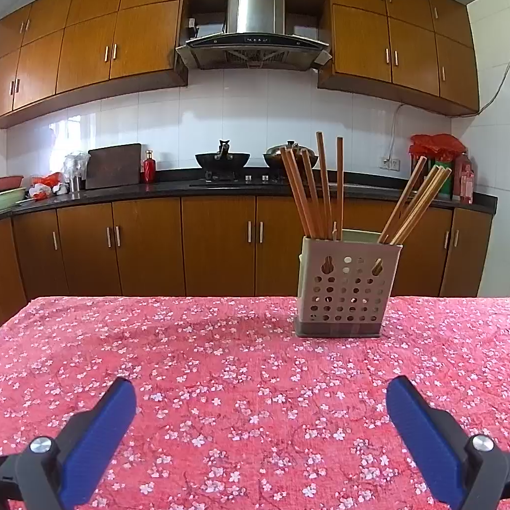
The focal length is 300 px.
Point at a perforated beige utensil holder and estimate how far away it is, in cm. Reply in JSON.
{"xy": [345, 285], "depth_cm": 40.0}
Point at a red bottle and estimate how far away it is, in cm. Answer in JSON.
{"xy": [150, 166], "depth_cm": 180.2}
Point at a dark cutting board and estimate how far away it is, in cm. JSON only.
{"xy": [114, 166], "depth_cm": 179.4}
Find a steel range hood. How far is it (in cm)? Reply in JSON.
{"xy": [254, 39], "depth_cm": 123.1}
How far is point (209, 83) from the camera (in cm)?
168.5
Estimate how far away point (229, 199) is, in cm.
146.8
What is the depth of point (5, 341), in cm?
35.8
